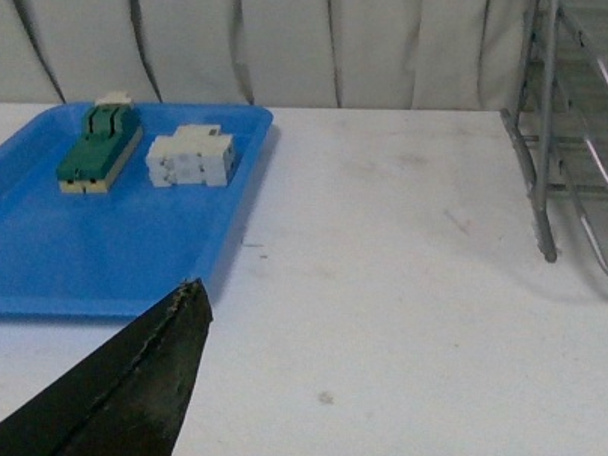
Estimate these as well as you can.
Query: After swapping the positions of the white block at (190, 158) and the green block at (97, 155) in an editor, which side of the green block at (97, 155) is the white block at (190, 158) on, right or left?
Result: Left.
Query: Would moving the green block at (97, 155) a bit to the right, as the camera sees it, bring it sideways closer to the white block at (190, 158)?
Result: Yes.
